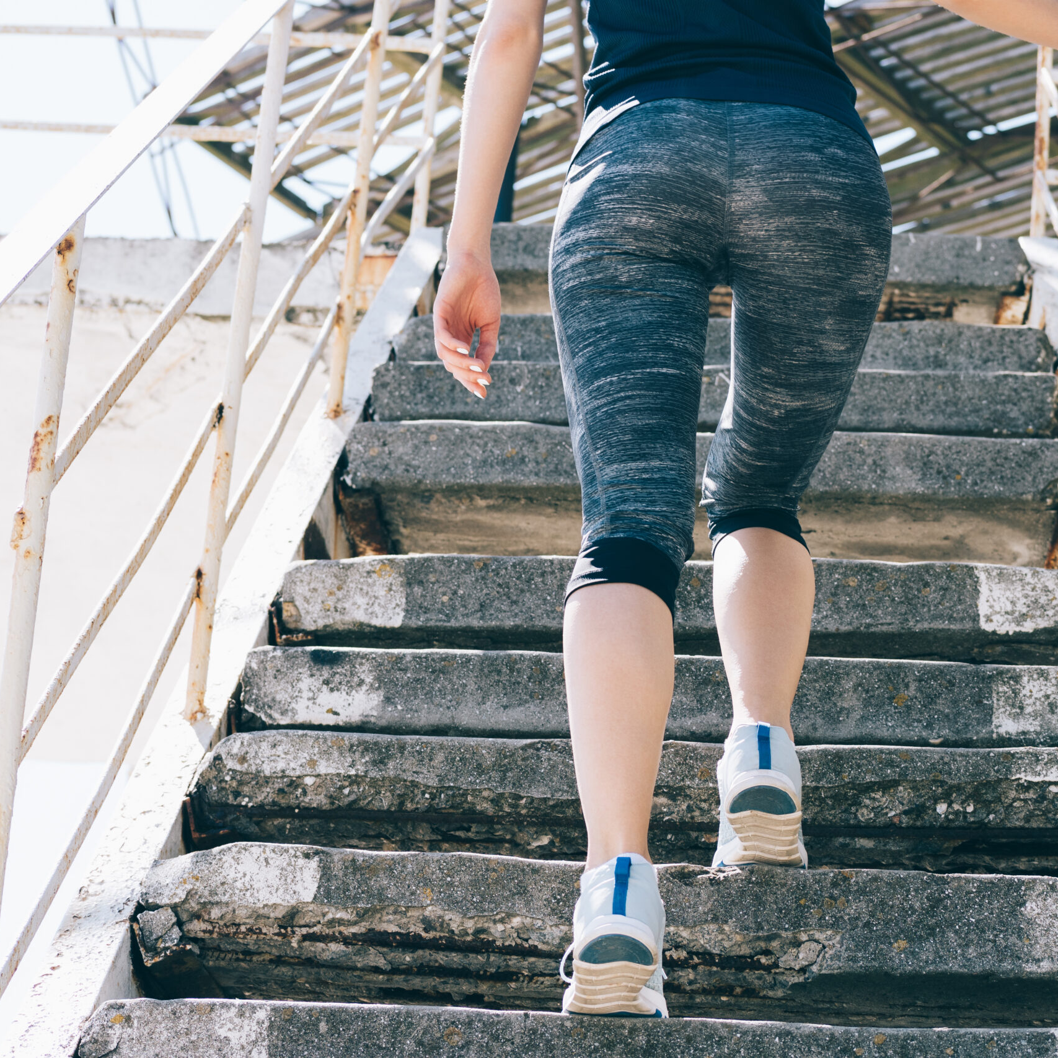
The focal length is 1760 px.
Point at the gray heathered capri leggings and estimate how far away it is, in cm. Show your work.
Pixel: (656, 318)
Endpoints: (646, 584), (760, 103)
Size in the image = sqrt((760 - 646)**2 + (584 - 103)**2) = 494 px
Real size ~ 50.5 cm
Distance = focal length * real size / size in the image = 1760 * 50.5 / 494 = 179.9 cm
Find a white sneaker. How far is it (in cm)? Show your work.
Pixel: (617, 943)
Endpoints: (611, 1014), (624, 855)
Size in the image = sqrt((624 - 611)**2 + (1014 - 855)**2) = 160 px
Real size ~ 15.2 cm
Distance = focal length * real size / size in the image = 1760 * 15.2 / 160 = 167.2 cm
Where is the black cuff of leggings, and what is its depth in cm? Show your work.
Pixel: (627, 568)
Endpoints: (577, 559), (679, 576)
Size in the image = sqrt((679 - 577)**2 + (576 - 559)**2) = 103 px
Real size ~ 10.2 cm
Distance = focal length * real size / size in the image = 1760 * 10.2 / 103 = 174.3 cm
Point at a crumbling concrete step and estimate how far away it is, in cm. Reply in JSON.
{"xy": [706, 938], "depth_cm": 199.3}
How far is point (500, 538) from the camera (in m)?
2.988
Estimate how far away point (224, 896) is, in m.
2.050
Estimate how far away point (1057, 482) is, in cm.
282.2
